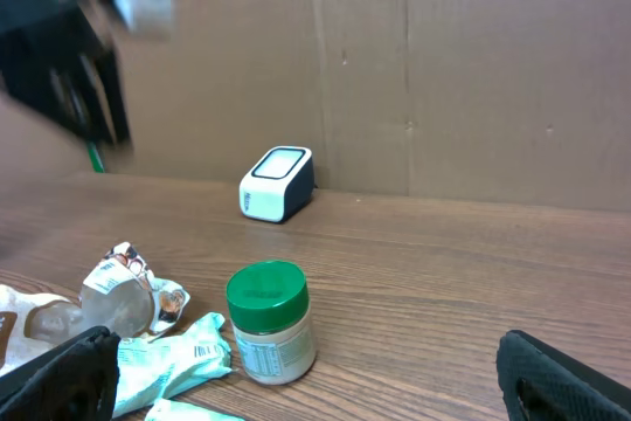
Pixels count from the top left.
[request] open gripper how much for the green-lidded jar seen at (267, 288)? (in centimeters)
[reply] 6 centimetres or so.
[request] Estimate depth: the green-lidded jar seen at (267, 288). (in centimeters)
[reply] That's 30 centimetres.
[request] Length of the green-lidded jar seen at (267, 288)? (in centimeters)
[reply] It's 10 centimetres long.
